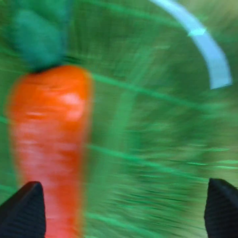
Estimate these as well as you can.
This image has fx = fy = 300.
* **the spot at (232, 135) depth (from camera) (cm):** 17.0
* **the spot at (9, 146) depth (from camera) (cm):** 18.4
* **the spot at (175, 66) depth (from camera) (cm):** 17.1
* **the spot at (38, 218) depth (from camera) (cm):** 10.9
